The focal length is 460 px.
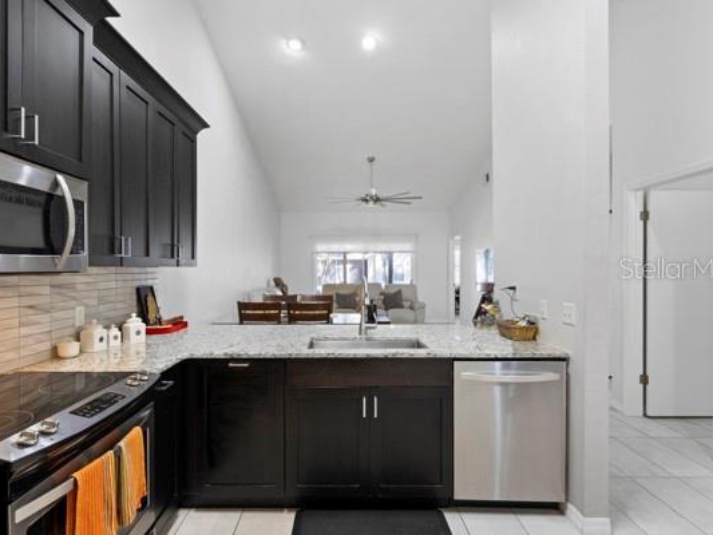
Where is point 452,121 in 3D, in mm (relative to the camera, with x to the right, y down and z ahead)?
(1478, -2255, 7065)

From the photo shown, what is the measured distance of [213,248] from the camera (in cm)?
503

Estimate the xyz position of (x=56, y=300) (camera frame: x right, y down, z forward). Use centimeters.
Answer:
(-155, 17, 231)

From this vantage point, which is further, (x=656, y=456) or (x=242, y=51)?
(x=242, y=51)

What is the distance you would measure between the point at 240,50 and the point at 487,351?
4.85m

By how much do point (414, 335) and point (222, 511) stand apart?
156 cm

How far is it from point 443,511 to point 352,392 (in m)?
0.84

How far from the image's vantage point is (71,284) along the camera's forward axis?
95.8 inches

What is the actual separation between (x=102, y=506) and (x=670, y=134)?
14.9ft

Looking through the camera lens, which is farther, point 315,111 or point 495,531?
point 315,111

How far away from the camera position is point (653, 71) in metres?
4.05

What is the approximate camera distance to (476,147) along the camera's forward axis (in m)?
7.83

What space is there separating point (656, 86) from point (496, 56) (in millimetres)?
1577

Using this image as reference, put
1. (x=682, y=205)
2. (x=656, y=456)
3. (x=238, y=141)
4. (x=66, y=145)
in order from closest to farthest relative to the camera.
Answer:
(x=66, y=145) → (x=656, y=456) → (x=682, y=205) → (x=238, y=141)

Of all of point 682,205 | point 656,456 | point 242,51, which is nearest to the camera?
point 656,456

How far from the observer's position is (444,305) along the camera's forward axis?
1088 centimetres

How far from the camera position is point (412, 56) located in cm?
580

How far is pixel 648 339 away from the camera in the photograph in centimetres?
422

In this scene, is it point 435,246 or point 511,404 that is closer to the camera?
point 511,404

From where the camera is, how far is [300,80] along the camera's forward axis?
6188 millimetres

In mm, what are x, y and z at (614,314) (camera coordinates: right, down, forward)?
(2501, 461, 4495)

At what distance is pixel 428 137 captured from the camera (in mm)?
7498

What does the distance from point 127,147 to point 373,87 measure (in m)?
4.65
